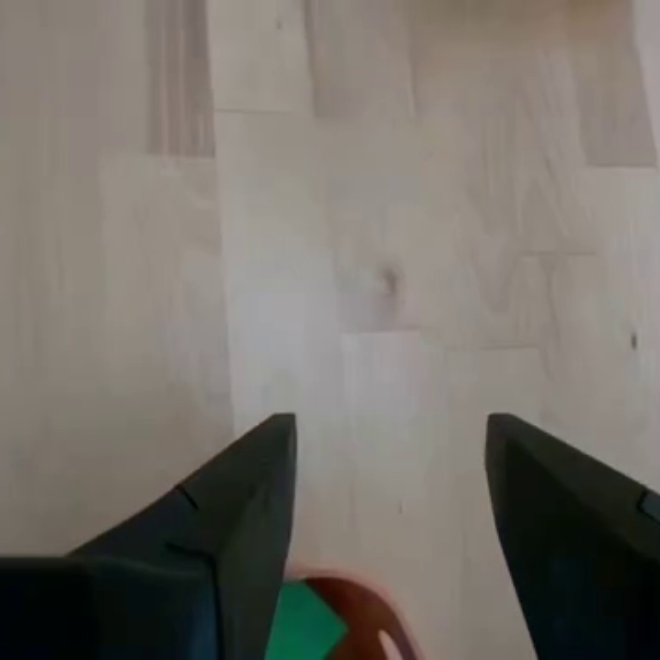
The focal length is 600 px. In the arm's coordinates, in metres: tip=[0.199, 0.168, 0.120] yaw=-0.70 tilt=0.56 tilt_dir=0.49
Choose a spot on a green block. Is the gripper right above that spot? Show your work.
Green block: pixel (318, 624)
Spot straight below the gripper: (286, 429)
Gap right in the image: about 0.012 m
Gap up in the image: about -0.071 m
Image right, in the arm's axes = (cos(yaw), sin(yaw)) = (cos(-0.70), sin(-0.70)) = (0.765, -0.644)
Image up, in the arm's axes = (-sin(yaw), cos(yaw)) = (0.644, 0.765)
Move = gap right * image right + gap up * image up = 0.012 * (0.765, -0.644) + (-0.071) * (0.644, 0.765) = (-0.037, -0.062) m
Goal = tip + move = (0.199, 0.168) + (-0.037, -0.062) = (0.162, 0.106) m
Length of the move = sqrt((-0.037)^2 + (-0.062)^2) = 0.072 m
Lined up (within 0.02 m)? 0.072 >= 0.02, so no
